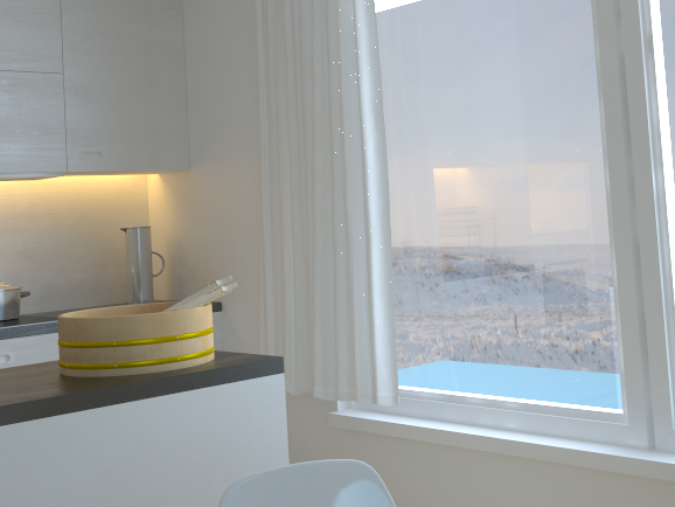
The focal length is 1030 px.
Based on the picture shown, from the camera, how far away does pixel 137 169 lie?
461 centimetres

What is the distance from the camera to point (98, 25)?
14.7 feet

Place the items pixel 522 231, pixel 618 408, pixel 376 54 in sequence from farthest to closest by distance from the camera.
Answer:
pixel 376 54, pixel 522 231, pixel 618 408

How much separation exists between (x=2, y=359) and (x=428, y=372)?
1.60m

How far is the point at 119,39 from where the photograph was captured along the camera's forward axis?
455 centimetres

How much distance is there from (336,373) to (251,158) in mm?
1070

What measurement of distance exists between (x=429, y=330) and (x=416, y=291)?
0.15 m

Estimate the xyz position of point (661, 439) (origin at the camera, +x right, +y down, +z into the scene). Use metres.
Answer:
(0.95, 0.54, 3.05)

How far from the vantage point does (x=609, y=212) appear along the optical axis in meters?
3.15

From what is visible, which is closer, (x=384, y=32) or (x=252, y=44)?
(x=384, y=32)

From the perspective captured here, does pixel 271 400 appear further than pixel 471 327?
No

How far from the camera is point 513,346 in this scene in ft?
11.5

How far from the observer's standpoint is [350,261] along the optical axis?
3.80m

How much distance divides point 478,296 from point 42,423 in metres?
1.78

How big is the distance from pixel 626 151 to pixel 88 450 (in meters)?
1.76

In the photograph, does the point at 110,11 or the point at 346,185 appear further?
the point at 110,11

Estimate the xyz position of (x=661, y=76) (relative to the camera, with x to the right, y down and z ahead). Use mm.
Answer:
(960, -521, 2980)

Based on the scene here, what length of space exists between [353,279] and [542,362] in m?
0.77

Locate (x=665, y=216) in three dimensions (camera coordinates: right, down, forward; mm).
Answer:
(963, -106, 2997)

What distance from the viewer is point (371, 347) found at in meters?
3.76

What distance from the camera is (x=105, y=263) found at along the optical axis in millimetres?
4945

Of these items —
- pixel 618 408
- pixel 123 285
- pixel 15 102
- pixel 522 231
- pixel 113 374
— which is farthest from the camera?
pixel 123 285

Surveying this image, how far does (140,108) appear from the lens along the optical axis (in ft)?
15.2
